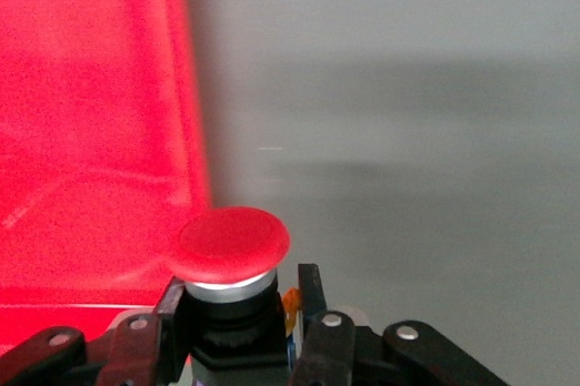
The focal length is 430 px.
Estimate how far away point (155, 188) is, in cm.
26.8
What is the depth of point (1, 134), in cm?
26.2
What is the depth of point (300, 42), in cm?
23.0
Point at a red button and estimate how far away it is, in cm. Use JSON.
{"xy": [233, 245], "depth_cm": 12.2}
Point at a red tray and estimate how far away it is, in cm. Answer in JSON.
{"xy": [40, 119], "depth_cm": 25.7}
